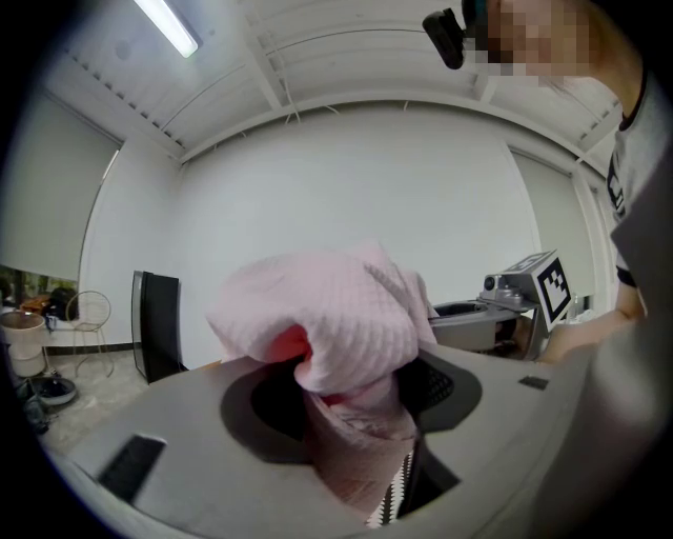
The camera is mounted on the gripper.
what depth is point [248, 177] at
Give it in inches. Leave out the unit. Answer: 51.6
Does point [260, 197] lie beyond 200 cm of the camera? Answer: No
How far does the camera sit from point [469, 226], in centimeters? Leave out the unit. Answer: 84.6
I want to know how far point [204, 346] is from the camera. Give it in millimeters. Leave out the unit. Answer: 1024
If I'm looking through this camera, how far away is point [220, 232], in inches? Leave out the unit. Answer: 48.9
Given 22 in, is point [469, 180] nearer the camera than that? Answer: No
